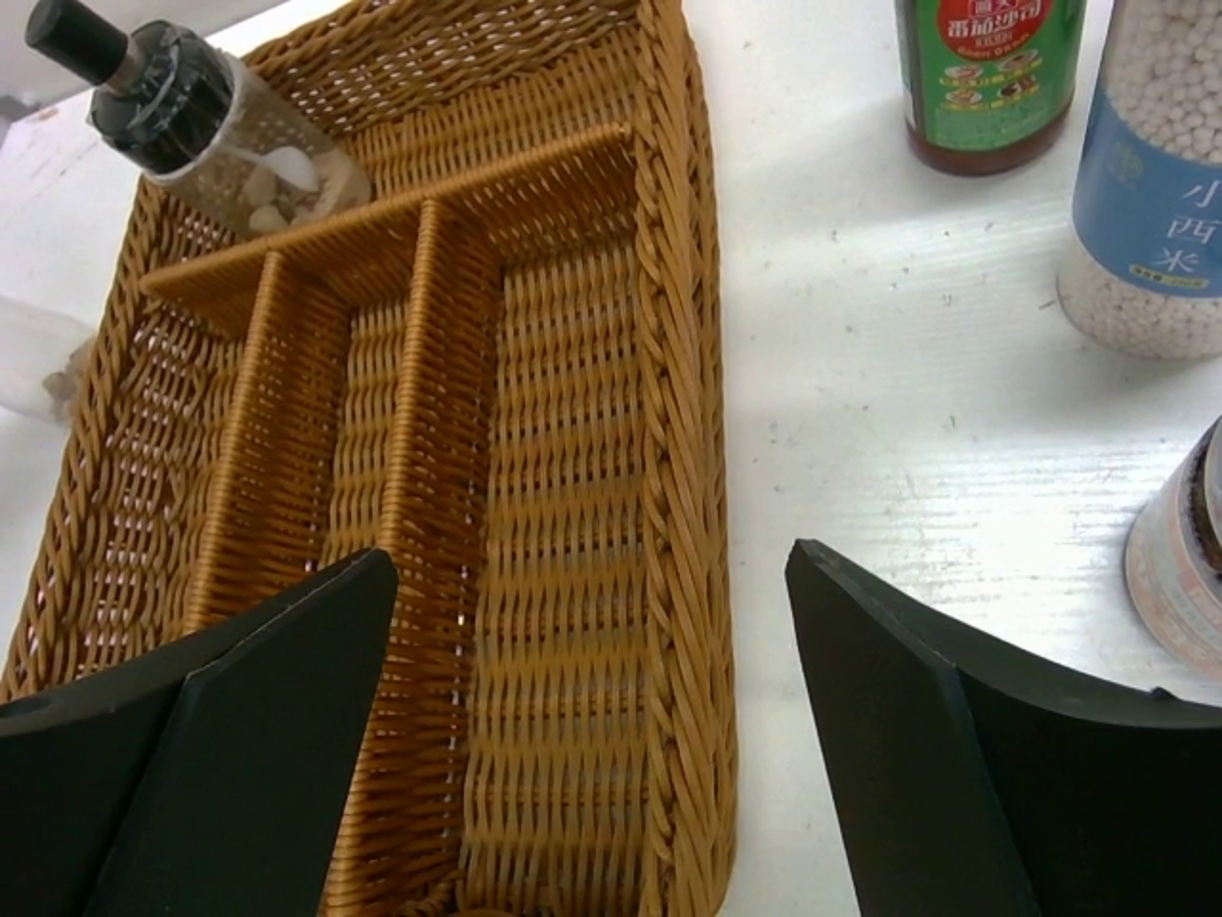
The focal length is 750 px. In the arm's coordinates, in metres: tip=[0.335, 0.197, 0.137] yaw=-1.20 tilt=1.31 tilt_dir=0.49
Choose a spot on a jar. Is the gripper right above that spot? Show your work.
Jar: at (990, 65)
Spot straight below the gripper: (684, 614)
Offset right in the image ≈ 0.103 m
Offset up in the image ≈ 0.151 m
Image right, in the arm's axes = (cos(yaw), sin(yaw)) = (cos(-1.20), sin(-1.20)) = (0.362, -0.932)
Image up, in the arm's axes = (-sin(yaw), cos(yaw)) = (0.932, 0.362)
Move = offset right × image right + offset up × image up = 0.103 × (0.362, -0.932) + 0.151 × (0.932, 0.362) = (0.178, -0.041) m
Target = tip + move = (0.335, 0.197) + (0.178, -0.041) = (0.513, 0.156) m
Distance to move = √(0.178² + (-0.041)²) = 0.183 m
Lined up (within 0.02 m)? 0.183 ≥ 0.02, so no
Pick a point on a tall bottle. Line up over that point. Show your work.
Tall bottle: at (180, 106)
Spot straight below the gripper: (684, 614)
Offset right in the image ≈ -0.178 m
Offset up in the image ≈ 0.209 m
Image right, in the arm's axes = (cos(yaw), sin(yaw)) = (cos(-1.20), sin(-1.20)) = (0.362, -0.932)
Image up, in the arm's axes = (-sin(yaw), cos(yaw)) = (0.932, 0.362)
Move = offset right × image right + offset up × image up = -0.178 × (0.362, -0.932) + 0.209 × (0.932, 0.362) = (0.130, 0.242) m
Target = tip + move = (0.335, 0.197) + (0.130, 0.242) = (0.465, 0.439) m
Distance to move = √(0.130² + 0.242²) = 0.275 m
Lined up before moving (within 0.02 m)? 0.275 ≥ 0.02, so no
